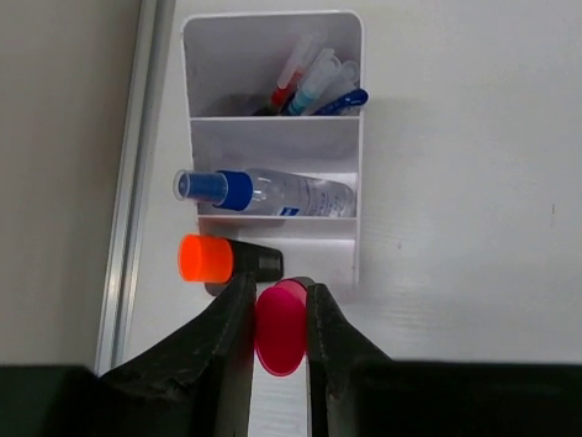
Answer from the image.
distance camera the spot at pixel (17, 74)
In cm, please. The spot at pixel (17, 74) sits about 32.8 cm away.
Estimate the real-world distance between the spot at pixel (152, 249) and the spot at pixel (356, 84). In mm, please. They're about 211 mm apart.
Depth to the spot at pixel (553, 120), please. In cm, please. 35.1 cm.
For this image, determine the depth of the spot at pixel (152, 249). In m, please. 0.378 m from the camera.
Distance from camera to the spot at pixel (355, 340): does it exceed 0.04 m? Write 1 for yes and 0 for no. 1
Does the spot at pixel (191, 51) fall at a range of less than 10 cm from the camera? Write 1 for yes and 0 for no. 0
